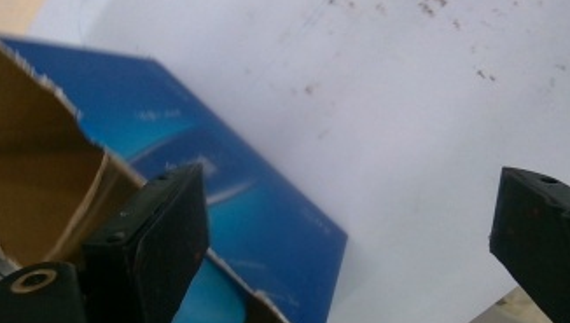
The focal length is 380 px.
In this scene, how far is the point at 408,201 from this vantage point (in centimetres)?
34.3

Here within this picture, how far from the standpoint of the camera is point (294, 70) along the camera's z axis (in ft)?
1.110

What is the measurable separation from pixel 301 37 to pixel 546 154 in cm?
23.5

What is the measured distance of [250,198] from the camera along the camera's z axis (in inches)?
11.12

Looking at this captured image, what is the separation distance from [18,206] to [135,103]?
105 mm

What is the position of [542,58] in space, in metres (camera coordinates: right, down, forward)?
(0.214, -0.086, 0.298)

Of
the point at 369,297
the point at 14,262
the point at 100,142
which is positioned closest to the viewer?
the point at 100,142

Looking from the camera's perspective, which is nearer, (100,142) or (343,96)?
(100,142)

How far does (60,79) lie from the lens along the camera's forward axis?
23.2 centimetres

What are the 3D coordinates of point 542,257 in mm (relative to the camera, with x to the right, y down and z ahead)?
(56, 21, 78)

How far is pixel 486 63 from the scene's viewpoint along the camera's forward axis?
1.008 ft

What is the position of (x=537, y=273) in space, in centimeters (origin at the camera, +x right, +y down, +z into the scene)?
(5.6, 2.5, 8.0)

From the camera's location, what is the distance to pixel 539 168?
31.3cm

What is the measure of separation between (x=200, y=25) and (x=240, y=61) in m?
0.049

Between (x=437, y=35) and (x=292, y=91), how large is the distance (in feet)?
0.435

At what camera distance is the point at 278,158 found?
356 millimetres

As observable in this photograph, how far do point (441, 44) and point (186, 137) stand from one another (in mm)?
221

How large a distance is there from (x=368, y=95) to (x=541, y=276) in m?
0.266

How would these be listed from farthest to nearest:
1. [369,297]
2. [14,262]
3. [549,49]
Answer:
[369,297], [549,49], [14,262]

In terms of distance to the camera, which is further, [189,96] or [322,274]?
[189,96]

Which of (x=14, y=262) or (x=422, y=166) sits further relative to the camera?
(x=422, y=166)

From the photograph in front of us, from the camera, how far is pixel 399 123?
0.331 metres

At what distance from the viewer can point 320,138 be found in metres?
0.345
